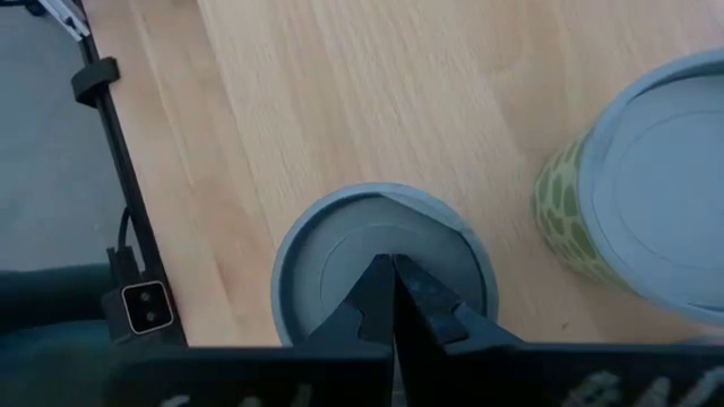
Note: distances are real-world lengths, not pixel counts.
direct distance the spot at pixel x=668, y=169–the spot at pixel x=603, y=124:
19 mm
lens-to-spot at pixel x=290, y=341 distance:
110 mm
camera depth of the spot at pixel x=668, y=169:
92 mm
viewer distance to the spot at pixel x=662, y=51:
139 mm
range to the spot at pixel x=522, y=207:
148 mm
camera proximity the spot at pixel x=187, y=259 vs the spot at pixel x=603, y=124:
the spot at pixel x=603, y=124
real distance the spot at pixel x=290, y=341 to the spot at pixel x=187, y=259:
286 mm
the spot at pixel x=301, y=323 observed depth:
114 mm
